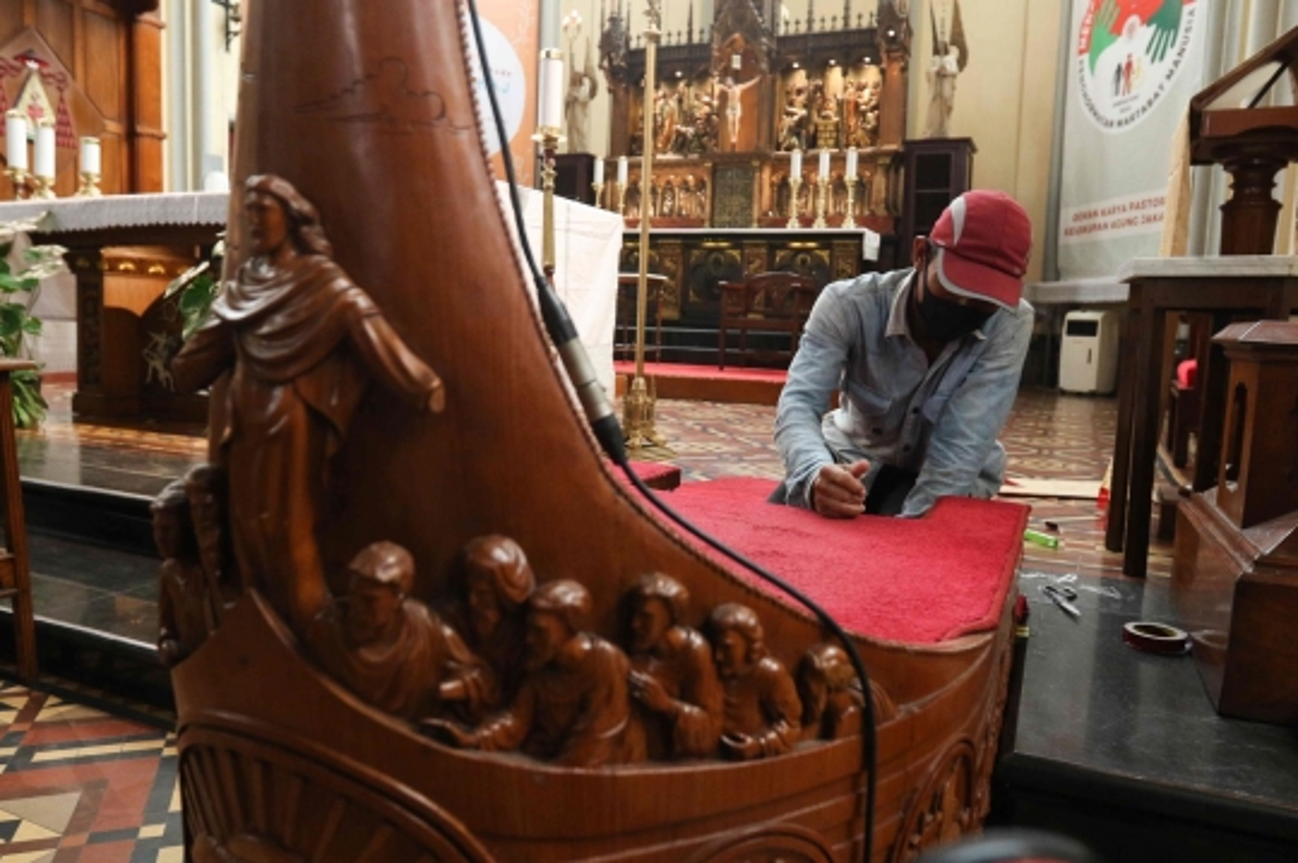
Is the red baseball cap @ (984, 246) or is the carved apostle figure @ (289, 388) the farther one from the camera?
The red baseball cap, it's more distant.
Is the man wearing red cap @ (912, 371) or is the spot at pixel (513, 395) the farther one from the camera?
The man wearing red cap @ (912, 371), it's more distant.
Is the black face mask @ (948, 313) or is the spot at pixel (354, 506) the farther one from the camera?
The black face mask @ (948, 313), it's more distant.
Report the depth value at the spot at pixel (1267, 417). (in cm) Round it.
The depth is 237cm.
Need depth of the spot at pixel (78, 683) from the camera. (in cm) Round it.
Close to 291cm.
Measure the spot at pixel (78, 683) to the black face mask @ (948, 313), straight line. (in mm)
Just about 1957mm.
